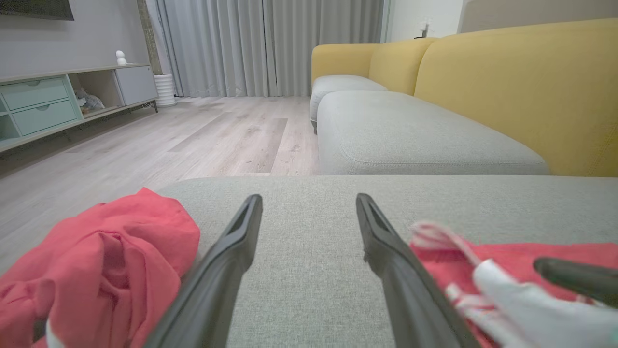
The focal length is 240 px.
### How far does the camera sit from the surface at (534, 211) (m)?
0.298

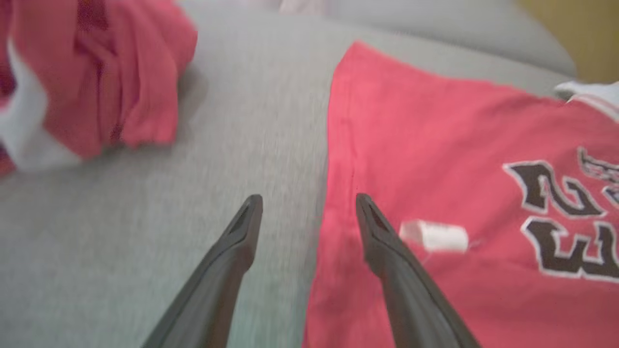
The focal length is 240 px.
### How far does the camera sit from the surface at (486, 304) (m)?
0.124

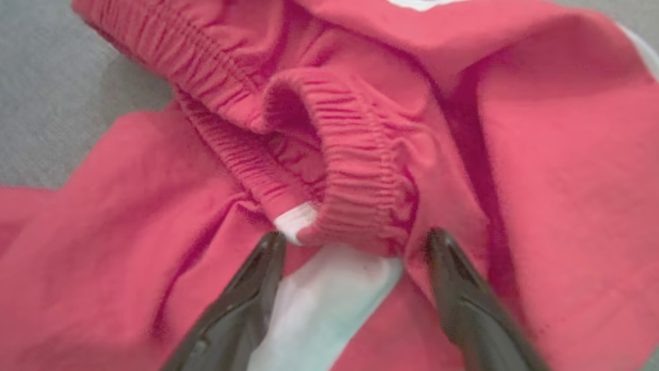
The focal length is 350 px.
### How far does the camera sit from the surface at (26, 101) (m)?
0.179

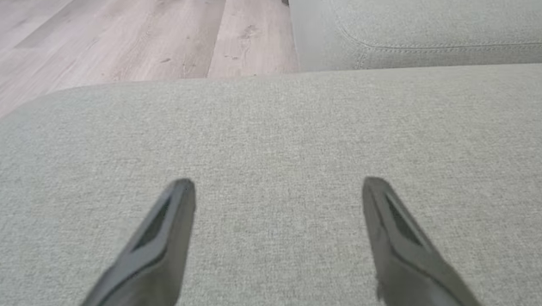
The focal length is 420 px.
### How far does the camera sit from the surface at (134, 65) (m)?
1.348

